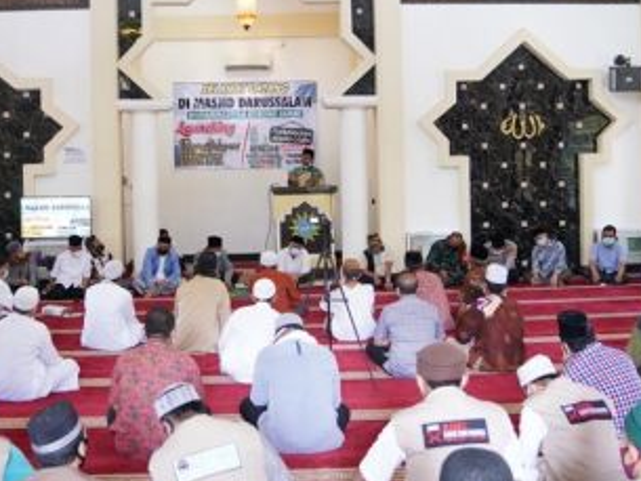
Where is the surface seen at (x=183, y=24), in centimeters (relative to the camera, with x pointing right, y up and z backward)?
(-164, 259, -1183)

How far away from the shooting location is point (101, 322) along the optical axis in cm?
600

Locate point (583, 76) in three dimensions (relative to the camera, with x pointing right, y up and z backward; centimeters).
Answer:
(256, 160, -974)

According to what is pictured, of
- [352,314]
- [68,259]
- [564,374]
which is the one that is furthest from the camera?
[68,259]

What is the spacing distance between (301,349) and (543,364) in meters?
0.90

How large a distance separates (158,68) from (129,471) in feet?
29.5

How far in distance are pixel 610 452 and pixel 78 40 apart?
7710mm

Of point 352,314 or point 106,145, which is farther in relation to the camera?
point 106,145

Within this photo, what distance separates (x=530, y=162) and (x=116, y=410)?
22.3 feet

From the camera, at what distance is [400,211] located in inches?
376

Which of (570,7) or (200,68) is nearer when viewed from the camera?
(570,7)

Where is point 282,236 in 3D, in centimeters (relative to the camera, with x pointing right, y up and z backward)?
(-37, 4, -947)

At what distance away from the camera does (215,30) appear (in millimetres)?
11853

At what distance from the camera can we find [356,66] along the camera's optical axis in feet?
31.9

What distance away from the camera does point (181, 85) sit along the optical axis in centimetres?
1034

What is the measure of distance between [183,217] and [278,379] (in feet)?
28.3

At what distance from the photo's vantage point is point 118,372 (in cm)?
373

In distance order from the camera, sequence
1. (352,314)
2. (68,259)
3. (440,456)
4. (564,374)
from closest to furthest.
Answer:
(440,456) → (564,374) → (352,314) → (68,259)

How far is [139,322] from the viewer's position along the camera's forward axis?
22.1ft

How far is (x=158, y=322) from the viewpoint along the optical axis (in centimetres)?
375

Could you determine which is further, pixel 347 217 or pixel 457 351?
pixel 347 217

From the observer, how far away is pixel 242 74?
12.0 metres

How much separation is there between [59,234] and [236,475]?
7229 millimetres
